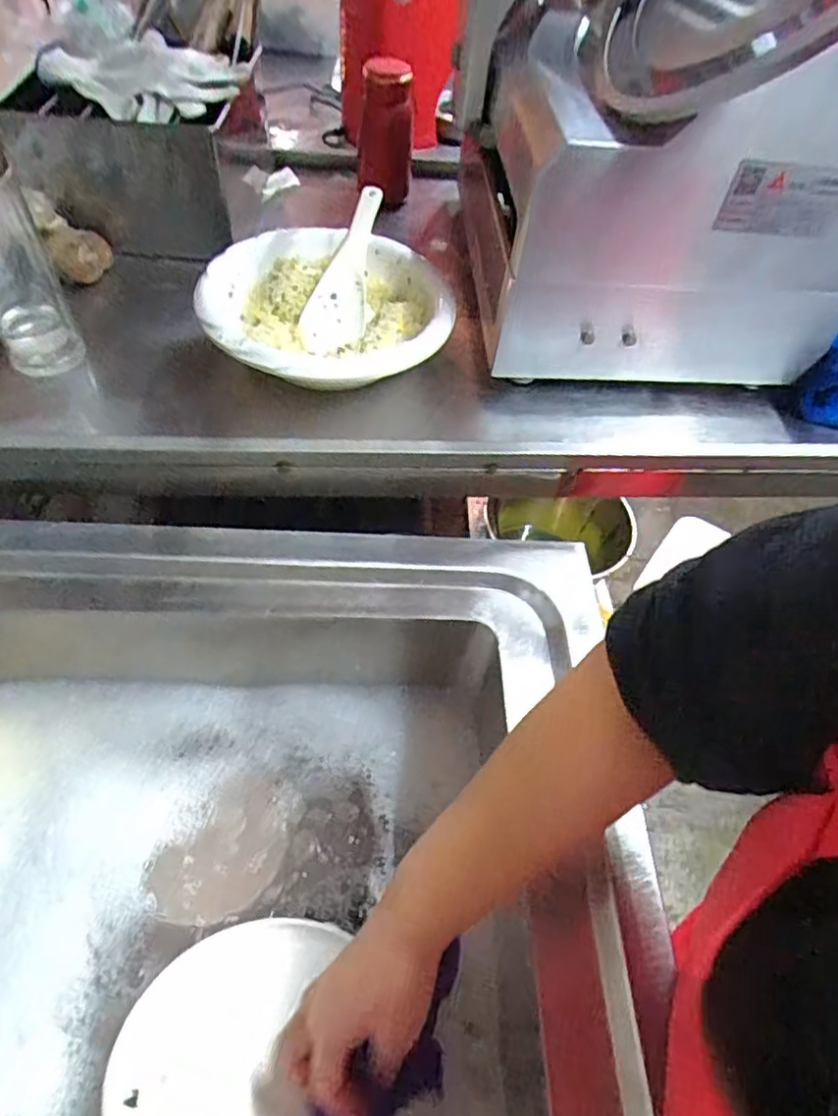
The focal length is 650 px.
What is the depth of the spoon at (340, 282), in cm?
66.6
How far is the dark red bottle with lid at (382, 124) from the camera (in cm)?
79.7
